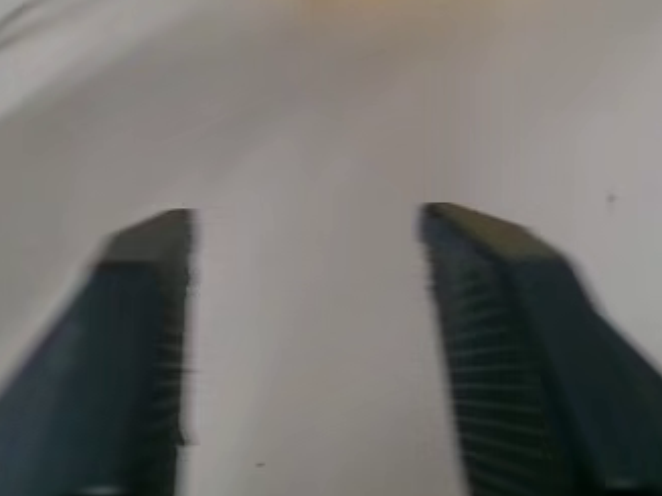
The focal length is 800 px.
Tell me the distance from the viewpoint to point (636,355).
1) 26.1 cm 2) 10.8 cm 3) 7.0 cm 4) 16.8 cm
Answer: 3
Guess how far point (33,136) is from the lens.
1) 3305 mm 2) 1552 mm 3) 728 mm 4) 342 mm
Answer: 4
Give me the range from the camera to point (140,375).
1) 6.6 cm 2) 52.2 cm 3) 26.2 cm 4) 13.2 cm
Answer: 1
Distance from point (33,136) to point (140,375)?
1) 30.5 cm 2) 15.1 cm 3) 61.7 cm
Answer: 1
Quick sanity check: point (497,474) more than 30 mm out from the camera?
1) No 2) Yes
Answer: 2
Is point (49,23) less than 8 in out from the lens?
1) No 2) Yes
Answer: 1
